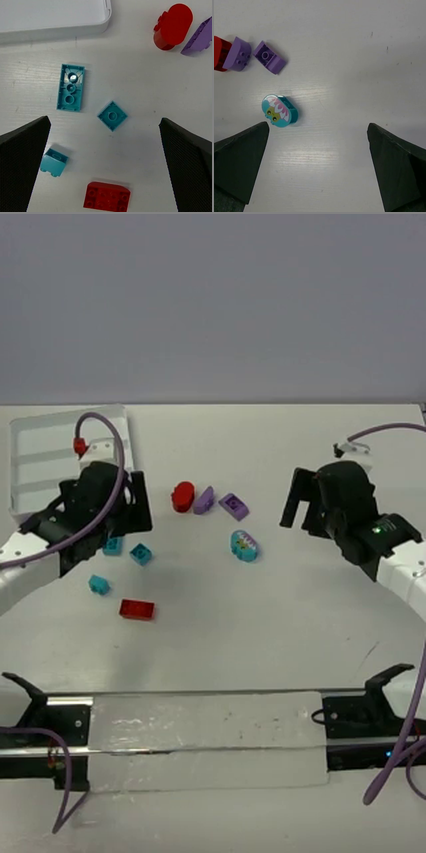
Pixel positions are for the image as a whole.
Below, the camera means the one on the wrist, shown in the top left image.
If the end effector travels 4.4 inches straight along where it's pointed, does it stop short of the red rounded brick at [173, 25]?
yes
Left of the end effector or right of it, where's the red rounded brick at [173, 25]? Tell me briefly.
Easy: right.
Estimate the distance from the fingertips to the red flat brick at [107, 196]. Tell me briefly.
roughly 6.9 inches
